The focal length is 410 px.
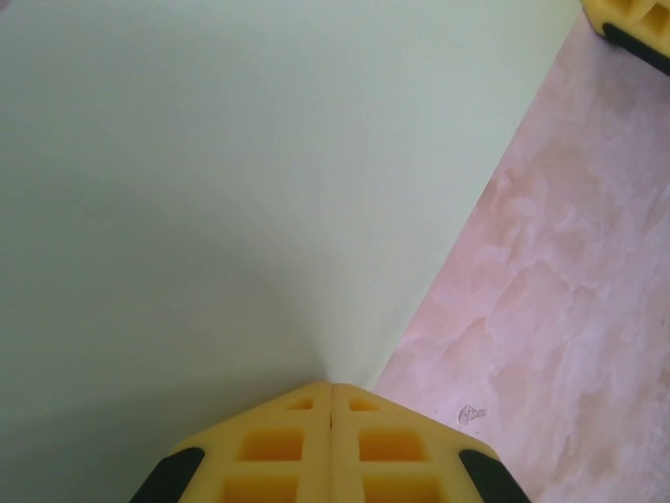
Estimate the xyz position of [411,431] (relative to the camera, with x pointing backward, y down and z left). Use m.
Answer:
(-0.070, 0.030, -0.014)

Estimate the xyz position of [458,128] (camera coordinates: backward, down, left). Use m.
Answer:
(-0.105, -0.032, -0.033)

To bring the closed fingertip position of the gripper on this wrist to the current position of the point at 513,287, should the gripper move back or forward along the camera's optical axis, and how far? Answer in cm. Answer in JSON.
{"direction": "forward", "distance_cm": 3.5}

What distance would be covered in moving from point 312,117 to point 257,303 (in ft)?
0.126

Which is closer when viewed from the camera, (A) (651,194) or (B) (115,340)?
(B) (115,340)

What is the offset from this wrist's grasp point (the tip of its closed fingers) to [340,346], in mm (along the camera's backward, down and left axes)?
(-1, -13, -2)

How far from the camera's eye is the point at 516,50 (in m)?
0.112

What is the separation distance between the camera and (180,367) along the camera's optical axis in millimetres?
75

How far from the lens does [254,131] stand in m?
0.076

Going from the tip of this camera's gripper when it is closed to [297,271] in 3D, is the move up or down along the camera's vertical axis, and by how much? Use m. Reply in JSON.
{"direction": "up", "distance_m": 0.031}

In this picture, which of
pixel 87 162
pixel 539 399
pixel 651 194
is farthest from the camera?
pixel 651 194

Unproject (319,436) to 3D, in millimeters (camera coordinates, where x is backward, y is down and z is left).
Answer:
(-68, 30, 1)

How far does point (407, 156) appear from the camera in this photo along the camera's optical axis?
0.097 m

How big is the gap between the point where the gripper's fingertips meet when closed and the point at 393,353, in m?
0.021

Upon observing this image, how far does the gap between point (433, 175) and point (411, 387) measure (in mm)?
56

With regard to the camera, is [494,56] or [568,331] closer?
[494,56]

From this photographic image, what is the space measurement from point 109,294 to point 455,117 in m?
0.087

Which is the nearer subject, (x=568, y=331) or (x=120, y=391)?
(x=120, y=391)

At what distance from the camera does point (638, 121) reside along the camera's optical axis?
0.520ft

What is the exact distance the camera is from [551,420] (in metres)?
0.157

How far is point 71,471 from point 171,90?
2.57 inches

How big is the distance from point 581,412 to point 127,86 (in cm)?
19.7

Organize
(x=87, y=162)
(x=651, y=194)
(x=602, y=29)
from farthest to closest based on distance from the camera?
1. (x=651, y=194)
2. (x=602, y=29)
3. (x=87, y=162)

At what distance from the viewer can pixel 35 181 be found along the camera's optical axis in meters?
0.059

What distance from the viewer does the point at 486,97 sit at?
0.109m

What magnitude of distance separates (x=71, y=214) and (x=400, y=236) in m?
0.068

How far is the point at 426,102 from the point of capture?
97 mm
